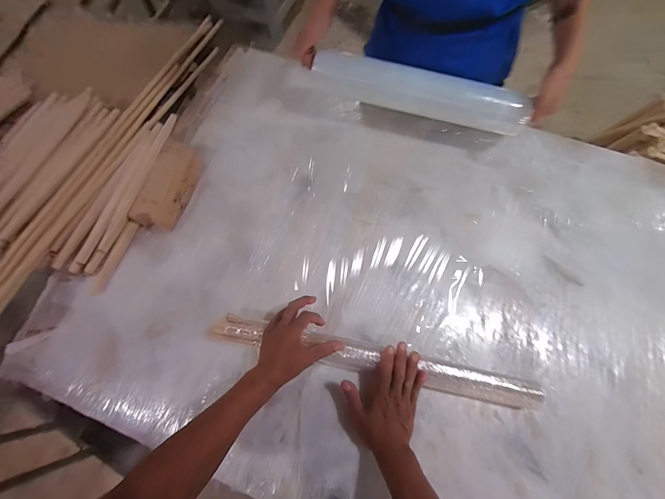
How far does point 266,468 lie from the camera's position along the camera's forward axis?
0.517 meters

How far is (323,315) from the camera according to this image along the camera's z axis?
1.967 ft

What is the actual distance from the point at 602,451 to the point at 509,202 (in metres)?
0.512

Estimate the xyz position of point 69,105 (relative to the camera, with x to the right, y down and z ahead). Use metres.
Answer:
(-0.632, -0.347, 0.693)

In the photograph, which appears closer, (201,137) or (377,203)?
(377,203)

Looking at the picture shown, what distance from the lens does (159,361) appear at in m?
0.579

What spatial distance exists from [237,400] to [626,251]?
2.934ft

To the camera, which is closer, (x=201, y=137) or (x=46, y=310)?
(x=46, y=310)

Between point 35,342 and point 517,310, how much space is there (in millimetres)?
998

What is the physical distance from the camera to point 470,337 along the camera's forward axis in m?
0.587

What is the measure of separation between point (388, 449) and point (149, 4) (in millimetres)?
2840

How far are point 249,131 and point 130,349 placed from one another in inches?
22.88

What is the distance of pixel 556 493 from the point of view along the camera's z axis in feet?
1.634

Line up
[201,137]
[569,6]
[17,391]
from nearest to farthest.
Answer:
[569,6]
[201,137]
[17,391]

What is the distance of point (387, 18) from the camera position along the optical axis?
67.2cm

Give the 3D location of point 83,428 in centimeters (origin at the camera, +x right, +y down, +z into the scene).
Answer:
(-99.6, 71.7, 115.6)

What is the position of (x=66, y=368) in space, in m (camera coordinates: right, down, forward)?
(-0.546, 0.245, 0.593)

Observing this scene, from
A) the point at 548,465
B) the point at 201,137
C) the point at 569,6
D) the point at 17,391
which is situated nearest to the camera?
the point at 548,465

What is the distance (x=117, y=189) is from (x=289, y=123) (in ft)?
1.455

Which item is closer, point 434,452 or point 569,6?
point 434,452

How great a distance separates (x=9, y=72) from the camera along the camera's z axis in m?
0.810

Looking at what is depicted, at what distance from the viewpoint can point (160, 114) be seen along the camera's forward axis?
753mm

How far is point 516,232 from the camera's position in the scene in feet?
2.168
